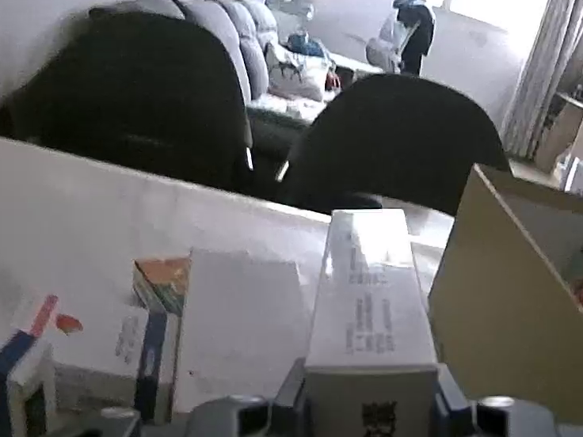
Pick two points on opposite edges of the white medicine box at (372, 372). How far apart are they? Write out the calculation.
Physical size ≈ 2.6 cm
Edge pixels: (305, 372), (436, 373)
Apparent size = √((436 − 305)² + (373 − 372)²) = 131 px
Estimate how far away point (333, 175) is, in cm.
106.1
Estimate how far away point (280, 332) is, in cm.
26.8
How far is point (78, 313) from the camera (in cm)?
26.3
